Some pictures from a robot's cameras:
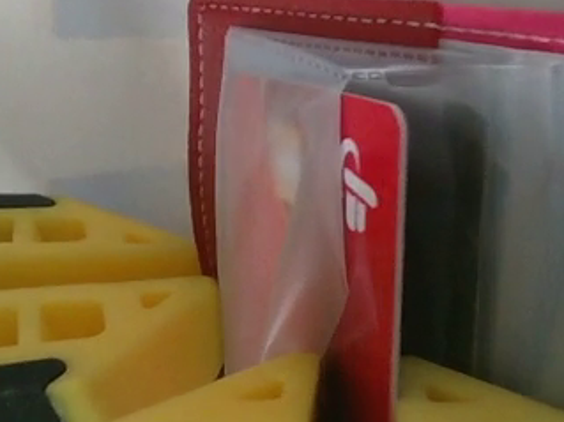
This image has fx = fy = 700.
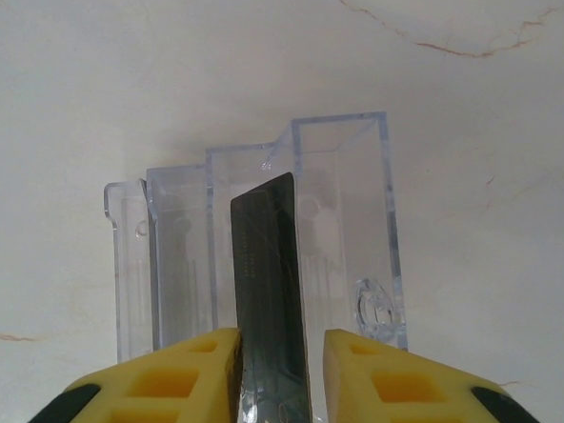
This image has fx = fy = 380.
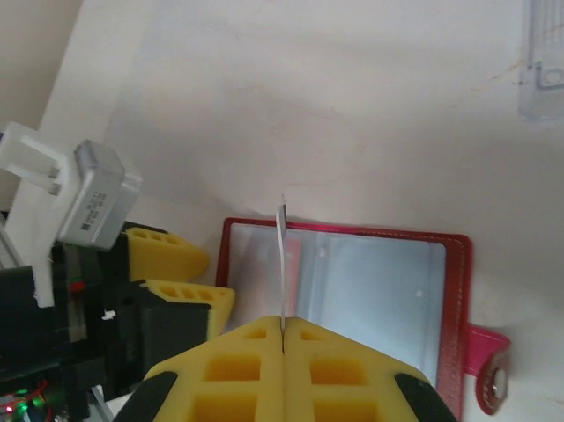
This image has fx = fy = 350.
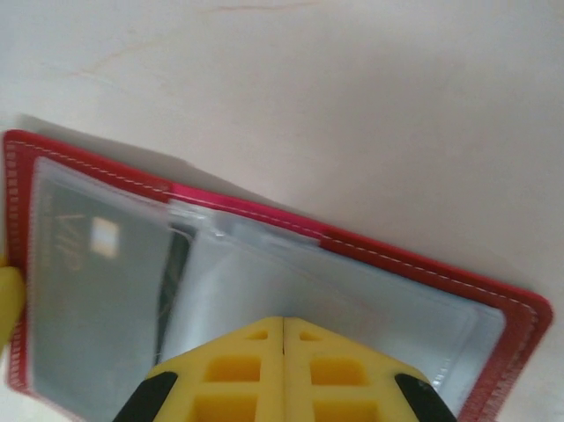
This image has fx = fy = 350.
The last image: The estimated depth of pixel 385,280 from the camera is 92mm.
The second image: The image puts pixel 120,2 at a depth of 192mm.
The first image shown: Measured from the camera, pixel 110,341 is 113mm away.
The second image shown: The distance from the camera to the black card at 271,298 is 105mm.
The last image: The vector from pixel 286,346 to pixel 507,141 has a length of 68mm.
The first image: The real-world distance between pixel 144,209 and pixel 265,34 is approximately 77mm.
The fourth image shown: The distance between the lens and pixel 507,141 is 78mm.
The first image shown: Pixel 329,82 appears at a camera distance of 82mm.
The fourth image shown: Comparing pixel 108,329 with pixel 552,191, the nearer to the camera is pixel 552,191.
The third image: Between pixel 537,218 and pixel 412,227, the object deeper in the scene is pixel 412,227.
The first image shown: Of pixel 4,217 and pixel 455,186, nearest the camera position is pixel 455,186.
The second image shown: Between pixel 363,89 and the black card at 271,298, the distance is 133mm.
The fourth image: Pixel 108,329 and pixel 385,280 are 92mm apart.
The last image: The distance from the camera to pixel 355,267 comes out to 93mm.
